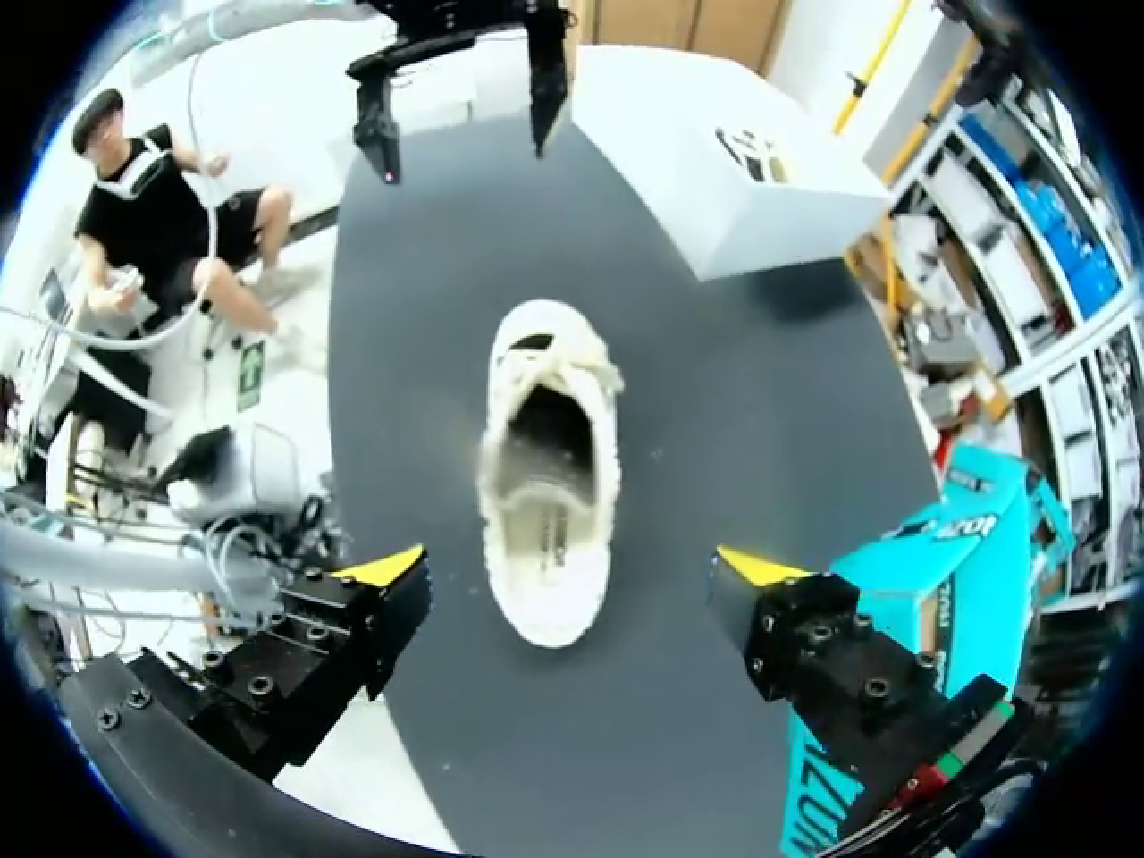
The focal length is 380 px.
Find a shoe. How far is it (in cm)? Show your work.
Pixel: (546, 465)
Opposite edges: (478, 465), (618, 482)
Size in the image = sqrt((618 - 478)^2 + (482 - 465)^2) = 141 px
Actual size ≈ 8.3 cm
Depth = focal length * actual size / size in the image = 380 * 8.3 / 141 = 22.4 cm
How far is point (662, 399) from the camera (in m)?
0.330
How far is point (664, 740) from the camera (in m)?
0.236
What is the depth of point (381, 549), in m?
0.272
